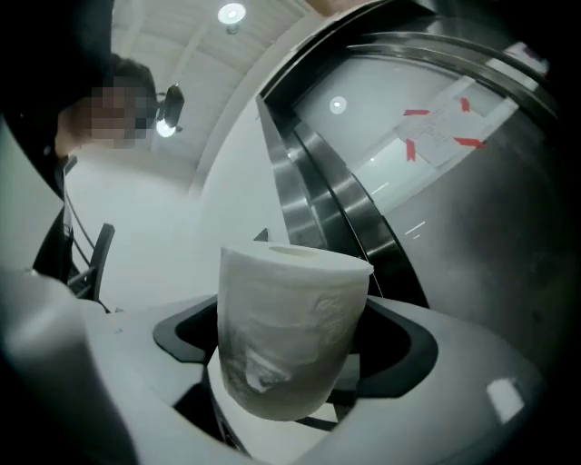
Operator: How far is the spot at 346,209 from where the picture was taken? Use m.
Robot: Around 0.445 metres.
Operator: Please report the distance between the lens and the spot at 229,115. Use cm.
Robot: Around 256.8 centimetres.
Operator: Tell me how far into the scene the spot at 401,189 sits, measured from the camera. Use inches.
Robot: Around 13.0 inches.
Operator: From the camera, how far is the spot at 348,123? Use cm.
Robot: Around 51.5 centimetres.
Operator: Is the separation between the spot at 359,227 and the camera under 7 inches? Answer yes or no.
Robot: No.
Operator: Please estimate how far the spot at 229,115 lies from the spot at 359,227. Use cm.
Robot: Around 392.4 centimetres.
